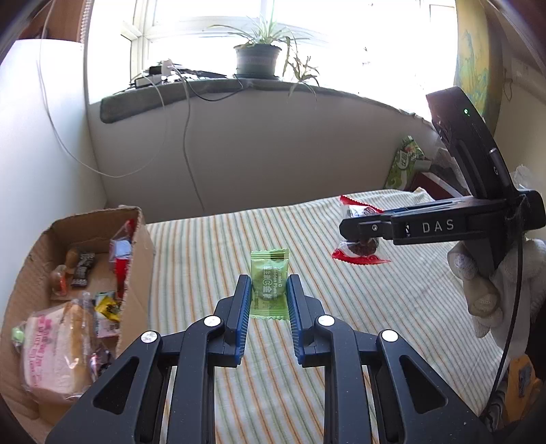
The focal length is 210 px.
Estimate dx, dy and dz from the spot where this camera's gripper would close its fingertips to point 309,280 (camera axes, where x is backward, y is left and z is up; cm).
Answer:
(-9.5, -4.5, -2.5)

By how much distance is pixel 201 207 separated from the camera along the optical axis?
655 mm

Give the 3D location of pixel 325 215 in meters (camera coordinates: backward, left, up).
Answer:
(-0.320, -0.088, 0.018)

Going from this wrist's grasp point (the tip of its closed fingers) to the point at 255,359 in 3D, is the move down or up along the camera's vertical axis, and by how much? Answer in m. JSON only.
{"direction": "down", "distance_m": 0.078}

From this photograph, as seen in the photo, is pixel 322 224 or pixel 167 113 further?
pixel 167 113

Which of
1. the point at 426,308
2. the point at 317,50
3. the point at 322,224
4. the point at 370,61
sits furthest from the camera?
the point at 370,61

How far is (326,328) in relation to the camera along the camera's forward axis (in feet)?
0.234

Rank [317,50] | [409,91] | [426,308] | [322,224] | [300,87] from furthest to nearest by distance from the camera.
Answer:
[409,91] > [317,50] > [300,87] > [322,224] > [426,308]

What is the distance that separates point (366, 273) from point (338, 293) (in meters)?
0.053

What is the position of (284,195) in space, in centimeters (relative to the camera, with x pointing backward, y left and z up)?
(-74.3, -5.6, 11.2)

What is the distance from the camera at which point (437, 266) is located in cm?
23.9

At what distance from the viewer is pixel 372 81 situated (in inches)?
51.12

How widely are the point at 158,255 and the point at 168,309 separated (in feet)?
0.258

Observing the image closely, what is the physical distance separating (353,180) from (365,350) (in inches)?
34.04

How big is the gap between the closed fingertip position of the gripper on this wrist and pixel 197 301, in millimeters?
101

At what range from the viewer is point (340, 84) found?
126.7cm

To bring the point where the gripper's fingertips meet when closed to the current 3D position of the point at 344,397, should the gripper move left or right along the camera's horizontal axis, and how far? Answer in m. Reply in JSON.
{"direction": "right", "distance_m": 0.020}

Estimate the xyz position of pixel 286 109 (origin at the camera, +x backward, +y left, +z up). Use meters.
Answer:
(-0.556, -0.053, 0.349)

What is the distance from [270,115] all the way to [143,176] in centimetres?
41.4

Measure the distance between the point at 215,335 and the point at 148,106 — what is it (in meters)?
0.577

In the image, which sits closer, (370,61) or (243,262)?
(243,262)

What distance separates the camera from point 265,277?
11.5 cm

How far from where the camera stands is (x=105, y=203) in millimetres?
511

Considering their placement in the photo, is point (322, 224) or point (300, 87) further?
point (300, 87)

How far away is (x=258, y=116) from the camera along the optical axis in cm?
54.2

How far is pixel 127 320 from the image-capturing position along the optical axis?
11.3 cm

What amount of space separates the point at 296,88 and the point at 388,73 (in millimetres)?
1543
